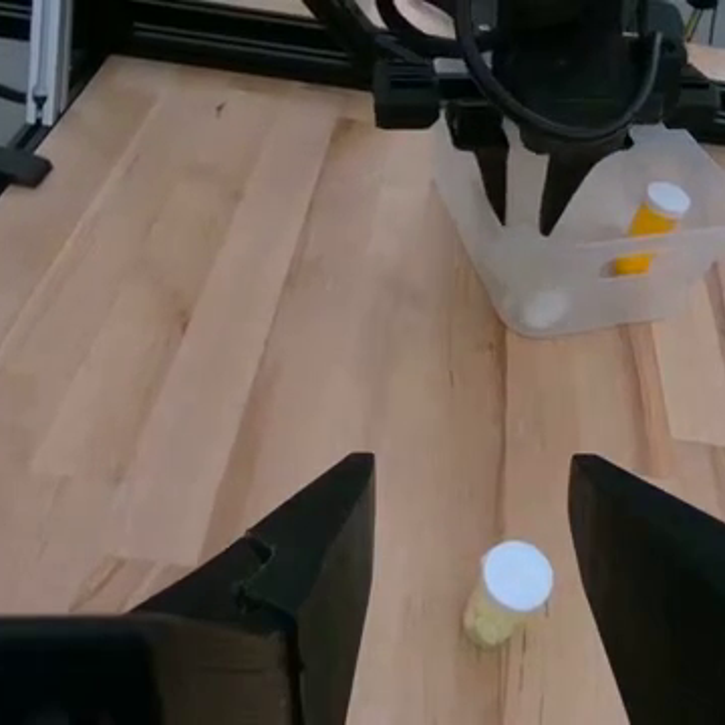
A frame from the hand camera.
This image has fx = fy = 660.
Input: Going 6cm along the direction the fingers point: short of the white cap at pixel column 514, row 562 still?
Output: yep
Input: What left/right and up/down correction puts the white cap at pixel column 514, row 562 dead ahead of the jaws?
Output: 2.5cm to the right; 9.8cm down
